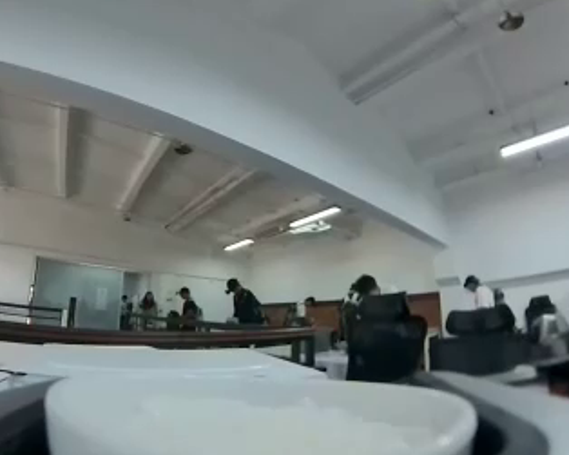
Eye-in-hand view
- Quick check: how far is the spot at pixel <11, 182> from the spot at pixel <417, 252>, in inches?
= 303.2
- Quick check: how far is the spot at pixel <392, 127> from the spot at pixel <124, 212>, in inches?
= 199.7
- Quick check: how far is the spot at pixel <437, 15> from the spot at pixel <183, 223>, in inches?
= 203.7
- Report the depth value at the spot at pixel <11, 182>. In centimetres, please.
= 371.7
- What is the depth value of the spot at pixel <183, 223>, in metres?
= 5.353
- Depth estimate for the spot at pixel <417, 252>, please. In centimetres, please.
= 468.1
